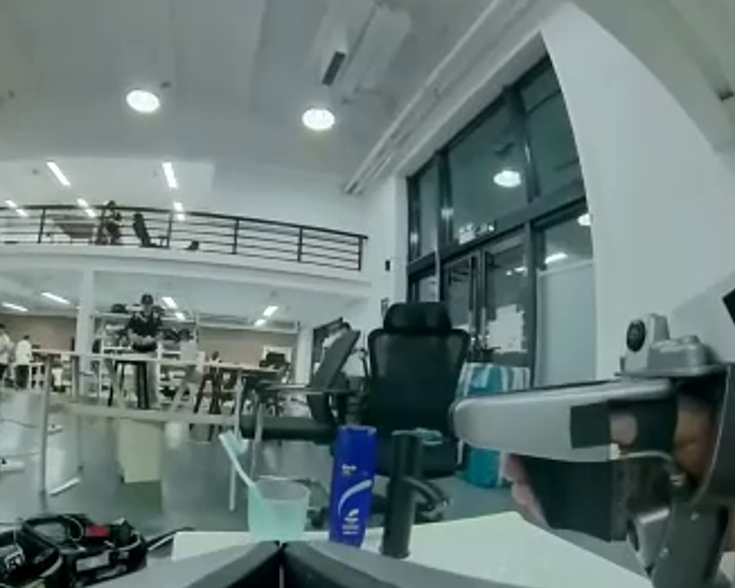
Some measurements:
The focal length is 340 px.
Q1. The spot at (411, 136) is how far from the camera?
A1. The spot at (411, 136) sits about 5.42 m away.

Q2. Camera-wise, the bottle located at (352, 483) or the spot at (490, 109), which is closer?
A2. It's the bottle located at (352, 483).

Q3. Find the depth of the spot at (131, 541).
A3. Approximately 0.72 m.

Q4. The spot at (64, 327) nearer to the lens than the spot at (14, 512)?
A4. No.

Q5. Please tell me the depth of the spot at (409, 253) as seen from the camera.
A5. The camera is 5.95 m from the spot at (409, 253).

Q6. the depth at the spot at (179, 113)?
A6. Close to 5.14 m.

